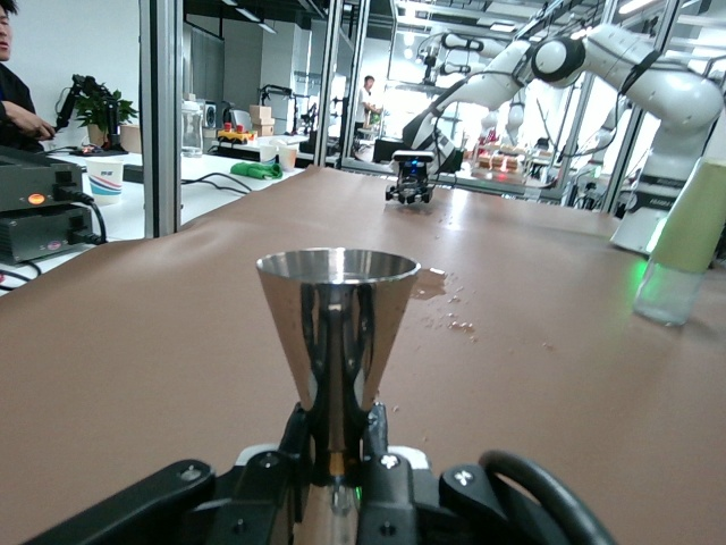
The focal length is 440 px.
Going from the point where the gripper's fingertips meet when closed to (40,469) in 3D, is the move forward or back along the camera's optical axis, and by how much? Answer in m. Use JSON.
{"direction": "forward", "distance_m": 0.098}

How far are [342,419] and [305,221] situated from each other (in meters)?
0.822

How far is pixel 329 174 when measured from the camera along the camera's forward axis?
1.692 m

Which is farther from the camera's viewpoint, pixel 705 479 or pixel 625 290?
pixel 625 290

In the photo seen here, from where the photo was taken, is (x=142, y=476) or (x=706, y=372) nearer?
(x=142, y=476)

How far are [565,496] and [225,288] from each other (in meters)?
0.505

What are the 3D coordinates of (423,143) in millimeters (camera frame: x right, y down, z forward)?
(170, -398, 1306)

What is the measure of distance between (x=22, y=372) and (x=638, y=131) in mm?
1915

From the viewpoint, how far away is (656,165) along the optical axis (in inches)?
41.20

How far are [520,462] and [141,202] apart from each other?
3.297ft

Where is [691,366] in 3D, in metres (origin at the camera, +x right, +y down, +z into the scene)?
(0.390, 0.106, 0.523)

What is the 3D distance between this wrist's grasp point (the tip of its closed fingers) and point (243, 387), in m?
0.223

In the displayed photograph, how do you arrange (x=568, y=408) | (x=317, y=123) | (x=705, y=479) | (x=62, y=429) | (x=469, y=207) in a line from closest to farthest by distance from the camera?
(x=62, y=429) < (x=705, y=479) < (x=568, y=408) < (x=469, y=207) < (x=317, y=123)

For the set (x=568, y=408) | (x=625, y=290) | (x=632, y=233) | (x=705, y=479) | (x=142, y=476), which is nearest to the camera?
(x=142, y=476)

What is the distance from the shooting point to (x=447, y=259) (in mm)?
808

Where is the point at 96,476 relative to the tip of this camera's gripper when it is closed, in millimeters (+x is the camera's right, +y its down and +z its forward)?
(-152, 57, 98)

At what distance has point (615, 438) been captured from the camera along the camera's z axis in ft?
1.207

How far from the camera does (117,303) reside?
1.536 feet

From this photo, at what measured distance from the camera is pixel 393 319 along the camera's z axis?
0.424 ft

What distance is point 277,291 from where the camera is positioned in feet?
0.406

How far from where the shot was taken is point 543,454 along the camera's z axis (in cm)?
33.7

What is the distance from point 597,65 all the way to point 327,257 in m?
1.146

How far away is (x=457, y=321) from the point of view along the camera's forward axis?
1.813 ft

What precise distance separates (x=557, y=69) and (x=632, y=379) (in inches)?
33.55

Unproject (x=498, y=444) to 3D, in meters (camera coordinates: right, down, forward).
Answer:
(0.103, 0.130, 0.341)

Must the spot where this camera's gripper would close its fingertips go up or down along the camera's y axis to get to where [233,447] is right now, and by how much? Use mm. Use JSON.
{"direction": "down", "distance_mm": 54}
